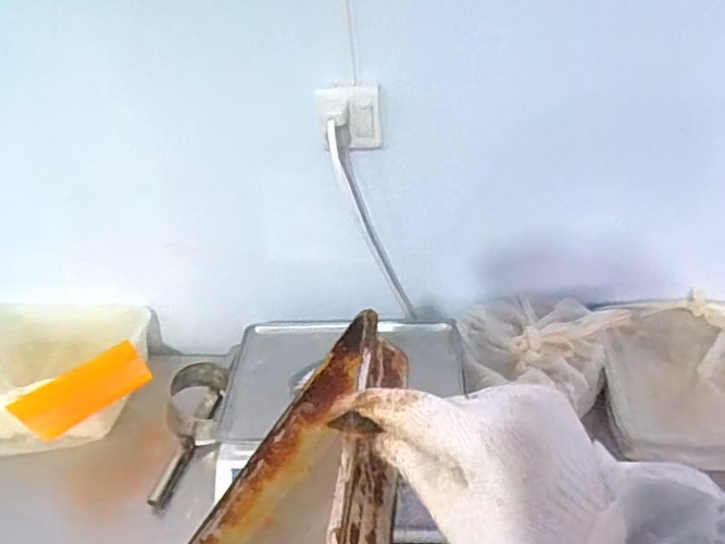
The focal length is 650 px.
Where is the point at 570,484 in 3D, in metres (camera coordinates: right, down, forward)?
(0.103, 0.105, 0.318)

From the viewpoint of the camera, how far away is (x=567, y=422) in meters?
0.352

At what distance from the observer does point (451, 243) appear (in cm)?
105.8

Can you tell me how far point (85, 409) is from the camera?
0.996 m

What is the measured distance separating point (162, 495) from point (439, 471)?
729 mm

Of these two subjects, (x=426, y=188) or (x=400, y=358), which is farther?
(x=426, y=188)

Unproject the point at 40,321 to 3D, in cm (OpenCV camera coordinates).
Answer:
(-53.4, 8.2, 109.4)

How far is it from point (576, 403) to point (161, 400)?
661 millimetres

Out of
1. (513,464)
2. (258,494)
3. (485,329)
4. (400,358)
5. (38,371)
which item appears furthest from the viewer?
(38,371)

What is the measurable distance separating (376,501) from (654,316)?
83.4cm

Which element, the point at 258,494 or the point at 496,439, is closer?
the point at 496,439

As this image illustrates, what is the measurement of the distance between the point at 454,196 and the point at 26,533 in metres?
0.878

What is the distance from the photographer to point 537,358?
0.921 metres

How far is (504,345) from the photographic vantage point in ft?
3.060

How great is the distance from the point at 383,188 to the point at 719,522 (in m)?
0.746

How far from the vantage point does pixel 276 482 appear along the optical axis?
0.587m

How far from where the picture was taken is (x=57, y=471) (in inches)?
43.60

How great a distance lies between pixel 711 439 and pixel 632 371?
0.149 meters

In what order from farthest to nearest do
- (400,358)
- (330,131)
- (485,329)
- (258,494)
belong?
(485,329) → (330,131) → (258,494) → (400,358)

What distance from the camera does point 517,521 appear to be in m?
0.307

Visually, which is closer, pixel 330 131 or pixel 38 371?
pixel 330 131

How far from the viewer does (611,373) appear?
931mm

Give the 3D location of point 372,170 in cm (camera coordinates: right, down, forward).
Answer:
(1.5, -15.1, 96.3)
